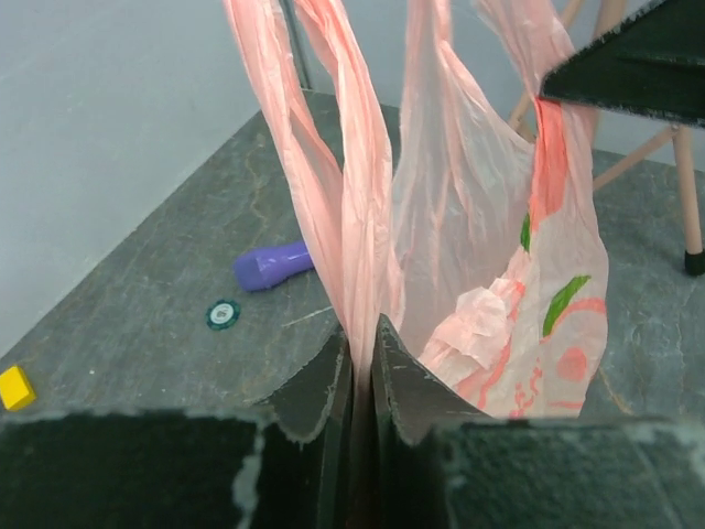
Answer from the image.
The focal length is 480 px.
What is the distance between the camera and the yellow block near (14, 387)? 52.4 cm
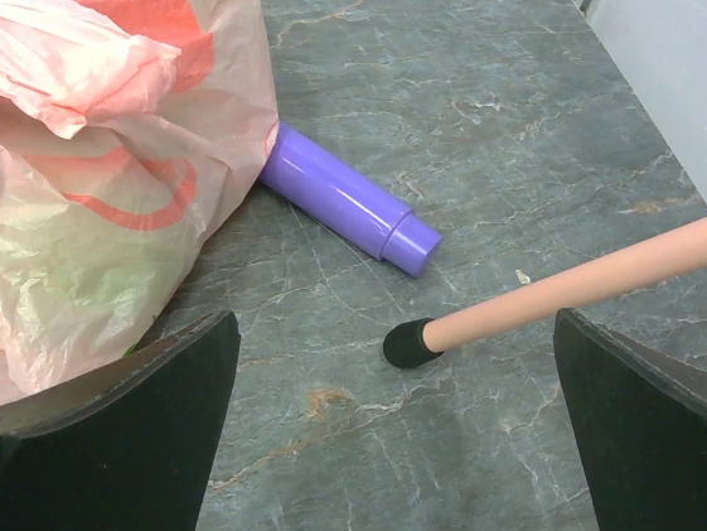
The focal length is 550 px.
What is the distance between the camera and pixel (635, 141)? 36.7 cm
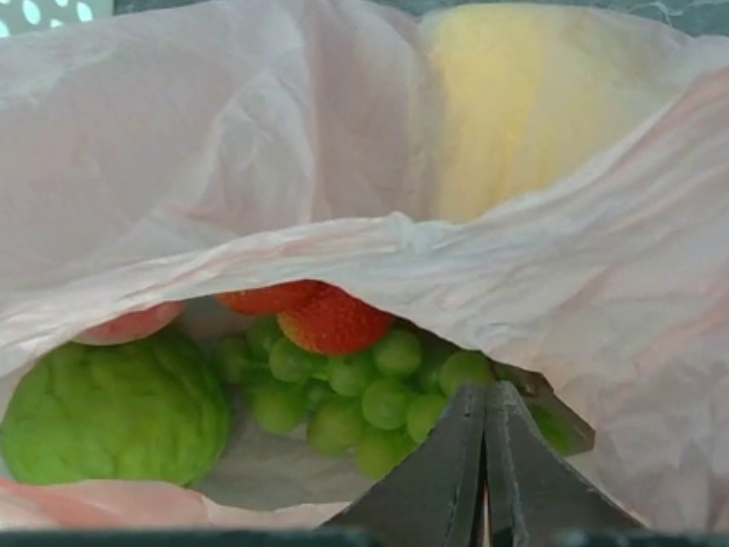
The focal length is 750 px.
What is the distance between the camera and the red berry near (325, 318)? 26.0 cm
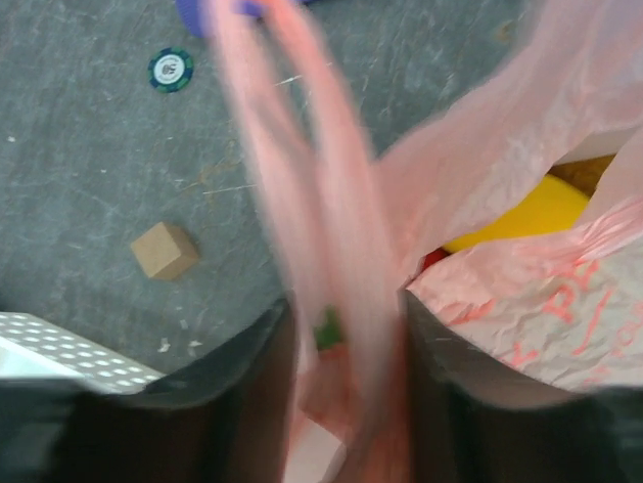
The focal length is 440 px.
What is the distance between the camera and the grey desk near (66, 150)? 38.9 cm
